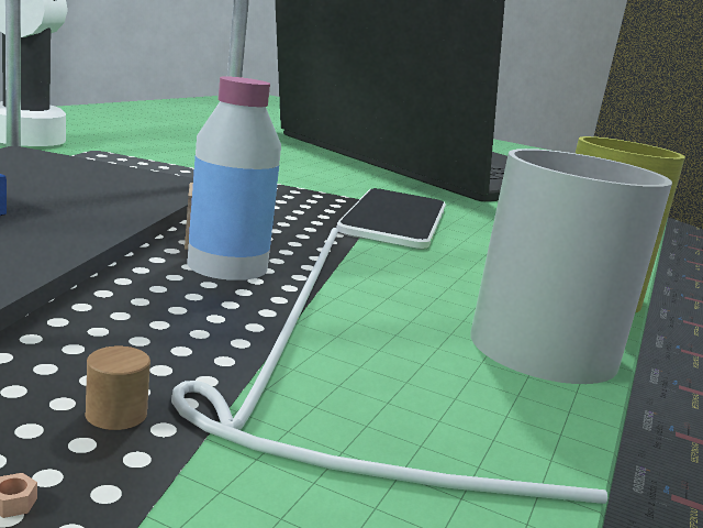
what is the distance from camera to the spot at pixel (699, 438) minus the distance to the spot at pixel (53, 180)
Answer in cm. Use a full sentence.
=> In this image, the spot at pixel (699, 438) is behind the spot at pixel (53, 180) by roughly 112.7 cm.
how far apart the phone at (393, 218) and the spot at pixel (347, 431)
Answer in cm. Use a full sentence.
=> As the crow flies, the phone at (393, 218) to the spot at pixel (347, 431) is 33.0 cm.
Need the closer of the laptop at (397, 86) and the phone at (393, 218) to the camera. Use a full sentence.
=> The nearer to the camera, of the laptop at (397, 86) and the phone at (393, 218), is the phone.
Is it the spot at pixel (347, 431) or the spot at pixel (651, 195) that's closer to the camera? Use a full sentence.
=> Of the two, the spot at pixel (347, 431) and the spot at pixel (651, 195), the one nearest the camera is the spot at pixel (347, 431).
